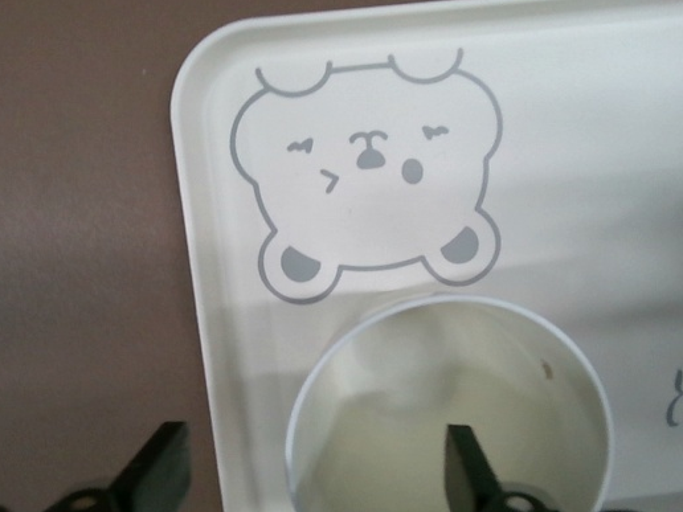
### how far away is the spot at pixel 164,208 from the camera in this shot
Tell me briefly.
Roughly 19.8cm.

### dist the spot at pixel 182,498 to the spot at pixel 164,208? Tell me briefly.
About 10.3cm.

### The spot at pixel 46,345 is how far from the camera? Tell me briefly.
Around 19.9cm.

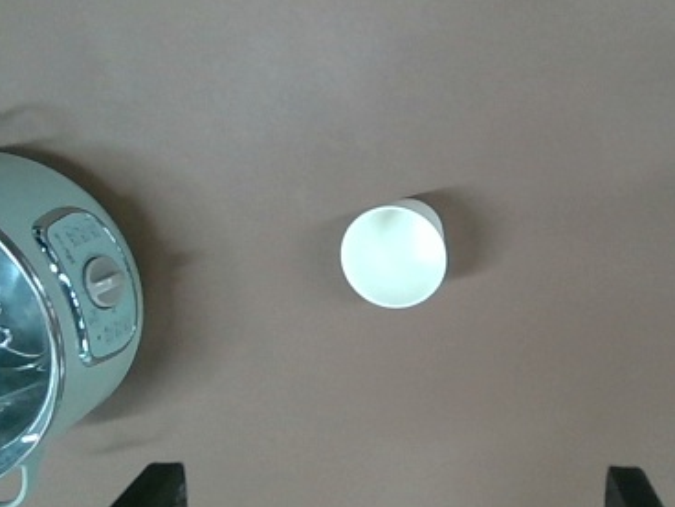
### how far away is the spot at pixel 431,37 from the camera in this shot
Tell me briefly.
Roughly 54.9cm.

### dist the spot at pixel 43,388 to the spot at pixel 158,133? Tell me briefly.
About 22.2cm.

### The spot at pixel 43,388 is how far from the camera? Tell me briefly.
Around 58.8cm.

